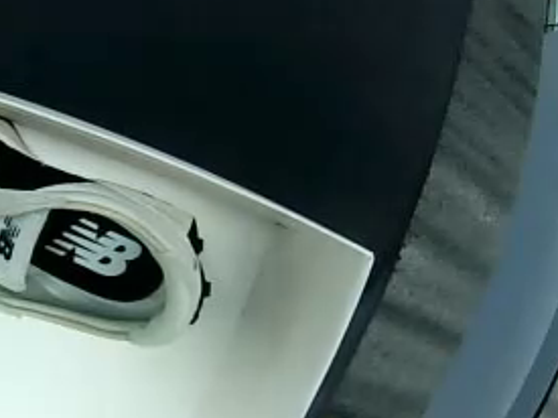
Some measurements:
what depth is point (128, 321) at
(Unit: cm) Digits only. 22.7
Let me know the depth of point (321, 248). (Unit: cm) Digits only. 24.7
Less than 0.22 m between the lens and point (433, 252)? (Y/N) N
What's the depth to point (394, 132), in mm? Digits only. 364
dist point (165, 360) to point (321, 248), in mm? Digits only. 159
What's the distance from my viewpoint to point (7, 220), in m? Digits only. 0.193
